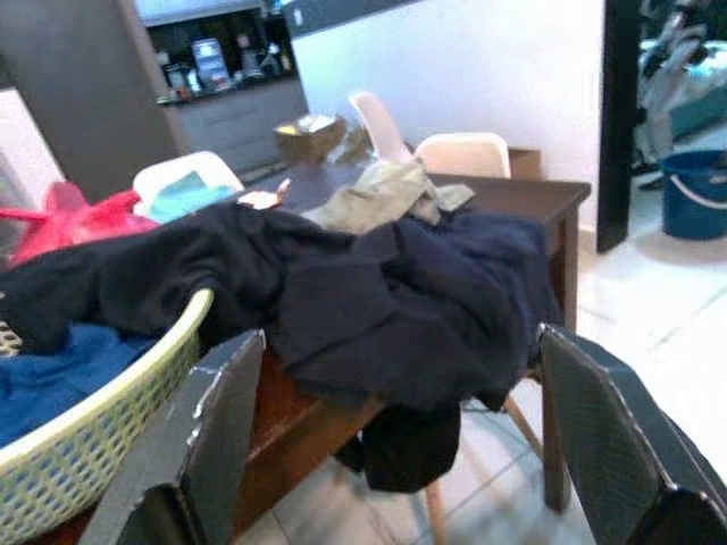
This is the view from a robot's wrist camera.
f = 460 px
Straight-line distance, the point at (361, 520) to the point at (512, 480) (mm)? Answer in JSON. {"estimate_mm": 347}
Depth to the point at (106, 353), please. Measure in mm. Answer in JSON. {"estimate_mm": 411}
Straight-line distance, the point at (361, 418) to the point at (705, 525) (mm)? Answer in JSON. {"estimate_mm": 370}
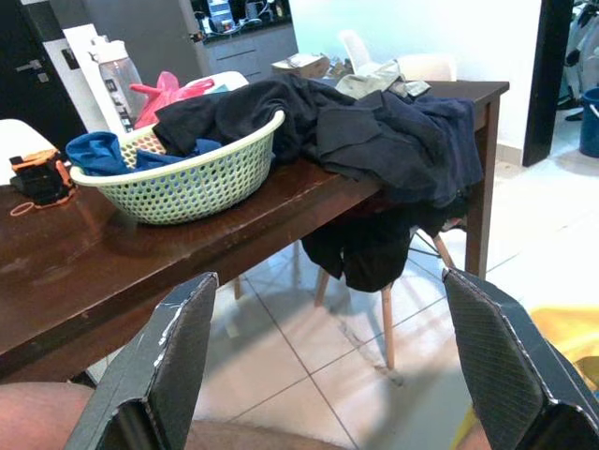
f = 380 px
Straight-line distance, the point at (473, 271) to the point at (584, 336) (mm)? Answer in JSON. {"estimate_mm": 640}
Depth to the point at (584, 336), please. Measure in mm. Answer in JSON. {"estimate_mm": 398}
Straight-line distance, the point at (429, 130) to the point at (305, 400) (mm)? Answer in JSON. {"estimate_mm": 769}
